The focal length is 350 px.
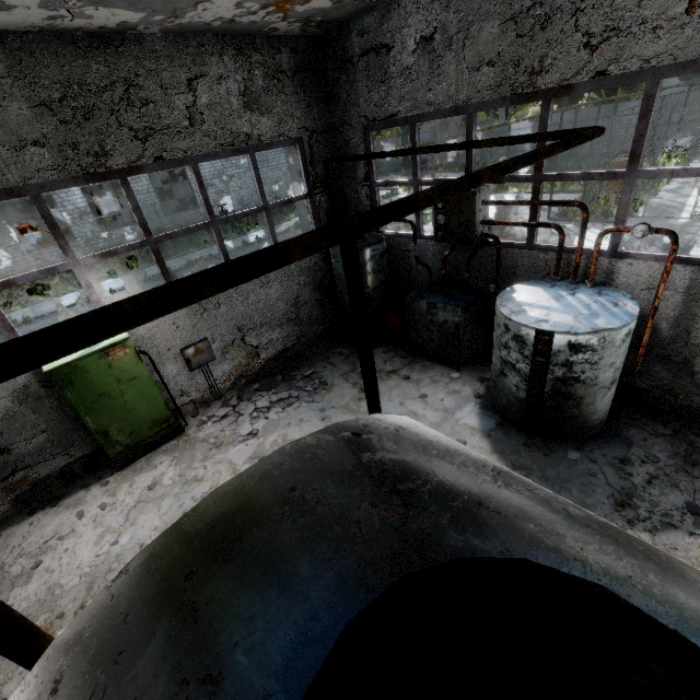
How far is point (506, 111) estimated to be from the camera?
36.0 metres

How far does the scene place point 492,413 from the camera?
678cm

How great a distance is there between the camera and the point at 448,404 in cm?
720

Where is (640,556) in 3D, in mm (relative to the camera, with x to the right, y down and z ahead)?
(1176, 835, 1417)

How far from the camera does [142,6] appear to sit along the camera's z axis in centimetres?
482

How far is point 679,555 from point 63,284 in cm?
2700

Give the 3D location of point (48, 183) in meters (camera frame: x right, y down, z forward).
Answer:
(-4.77, -2.64, 5.54)

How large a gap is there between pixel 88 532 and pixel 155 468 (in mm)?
1382

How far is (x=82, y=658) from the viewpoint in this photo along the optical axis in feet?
3.94

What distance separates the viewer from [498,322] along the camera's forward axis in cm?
592

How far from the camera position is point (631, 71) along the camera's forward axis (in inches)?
184

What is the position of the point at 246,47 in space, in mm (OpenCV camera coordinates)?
(-2021, -5913, 6844)

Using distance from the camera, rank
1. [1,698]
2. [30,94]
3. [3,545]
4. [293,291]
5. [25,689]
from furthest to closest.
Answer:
[293,291], [3,545], [30,94], [1,698], [25,689]

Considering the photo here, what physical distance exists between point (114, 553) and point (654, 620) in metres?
7.04

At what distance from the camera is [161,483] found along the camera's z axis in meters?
6.59

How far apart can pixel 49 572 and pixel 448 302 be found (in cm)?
838

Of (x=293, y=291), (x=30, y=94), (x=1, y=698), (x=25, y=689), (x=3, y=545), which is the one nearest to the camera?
(x=25, y=689)

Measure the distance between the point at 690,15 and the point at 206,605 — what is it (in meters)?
7.17

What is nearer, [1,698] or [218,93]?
[1,698]

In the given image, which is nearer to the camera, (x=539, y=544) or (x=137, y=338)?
(x=539, y=544)

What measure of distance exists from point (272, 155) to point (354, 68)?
2792 centimetres

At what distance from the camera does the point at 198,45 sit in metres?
6.31

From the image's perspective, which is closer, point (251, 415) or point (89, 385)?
point (89, 385)
